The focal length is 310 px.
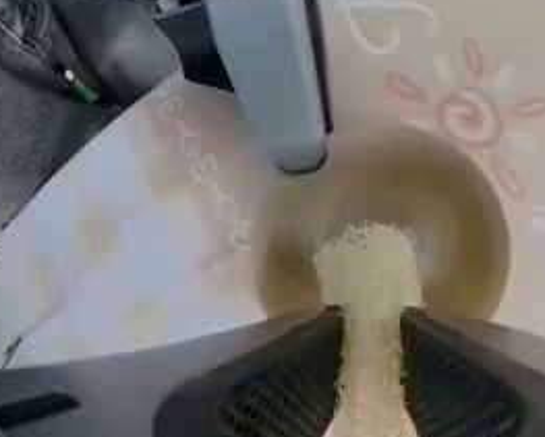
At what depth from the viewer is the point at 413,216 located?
171mm

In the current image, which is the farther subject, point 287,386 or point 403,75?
point 403,75

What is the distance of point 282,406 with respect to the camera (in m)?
0.08

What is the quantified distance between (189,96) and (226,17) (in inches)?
4.86

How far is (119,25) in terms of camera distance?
316 millimetres

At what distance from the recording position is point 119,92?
371 mm

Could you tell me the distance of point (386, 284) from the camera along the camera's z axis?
0.363ft

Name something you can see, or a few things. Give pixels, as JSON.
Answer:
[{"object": "bowl", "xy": [461, 224]}]

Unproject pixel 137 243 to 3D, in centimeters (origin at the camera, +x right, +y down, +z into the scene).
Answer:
(-9.5, 1.9, 22.9)

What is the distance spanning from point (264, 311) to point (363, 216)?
0.09 m

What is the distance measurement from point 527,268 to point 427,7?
0.20 meters

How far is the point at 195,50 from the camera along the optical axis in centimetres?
17.2

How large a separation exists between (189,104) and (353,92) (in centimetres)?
11.6

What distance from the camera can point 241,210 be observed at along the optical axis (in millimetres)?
206

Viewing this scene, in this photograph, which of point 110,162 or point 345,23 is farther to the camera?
point 110,162

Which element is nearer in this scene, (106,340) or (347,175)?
(347,175)

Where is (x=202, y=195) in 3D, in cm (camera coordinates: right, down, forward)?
(-4.7, -1.4, 21.4)

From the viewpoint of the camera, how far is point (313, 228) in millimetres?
191
